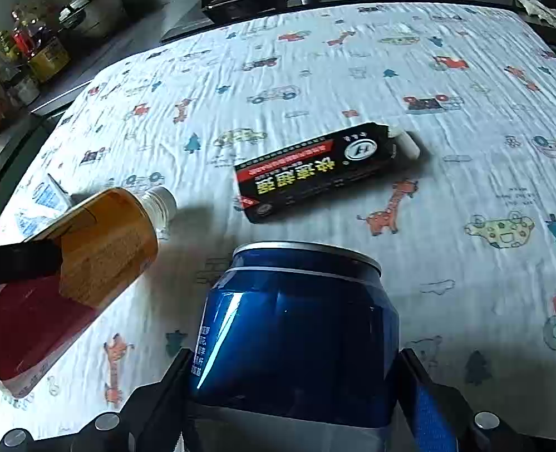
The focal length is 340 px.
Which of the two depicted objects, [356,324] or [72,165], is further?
[72,165]

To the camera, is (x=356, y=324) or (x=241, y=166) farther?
(x=241, y=166)

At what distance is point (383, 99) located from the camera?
11.27 inches

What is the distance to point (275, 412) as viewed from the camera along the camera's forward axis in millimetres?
81

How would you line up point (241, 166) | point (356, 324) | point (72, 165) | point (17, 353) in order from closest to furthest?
point (356, 324) → point (17, 353) → point (241, 166) → point (72, 165)

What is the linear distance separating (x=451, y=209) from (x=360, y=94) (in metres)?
0.152

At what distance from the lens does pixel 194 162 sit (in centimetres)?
30.2

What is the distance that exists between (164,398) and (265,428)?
0.095 feet

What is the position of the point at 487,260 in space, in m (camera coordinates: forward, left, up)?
(0.177, -0.125, -0.018)

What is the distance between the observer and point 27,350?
5.01 inches

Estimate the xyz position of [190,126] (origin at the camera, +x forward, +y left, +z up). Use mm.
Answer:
(342, 92, 106)

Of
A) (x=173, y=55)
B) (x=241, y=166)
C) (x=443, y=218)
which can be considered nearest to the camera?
(x=443, y=218)

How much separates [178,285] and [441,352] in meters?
0.173

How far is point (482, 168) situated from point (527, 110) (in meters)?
0.106

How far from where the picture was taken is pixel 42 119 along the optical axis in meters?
0.753

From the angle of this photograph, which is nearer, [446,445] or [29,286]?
[446,445]

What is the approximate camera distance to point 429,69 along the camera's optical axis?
11.95 inches

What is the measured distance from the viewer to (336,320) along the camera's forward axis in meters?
0.088

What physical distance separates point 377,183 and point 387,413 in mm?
173

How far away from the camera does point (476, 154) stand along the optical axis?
0.225m

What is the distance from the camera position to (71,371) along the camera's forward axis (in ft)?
0.693

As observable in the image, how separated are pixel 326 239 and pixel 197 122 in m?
0.208

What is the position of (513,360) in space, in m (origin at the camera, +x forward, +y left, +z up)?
(0.140, -0.126, -0.068)
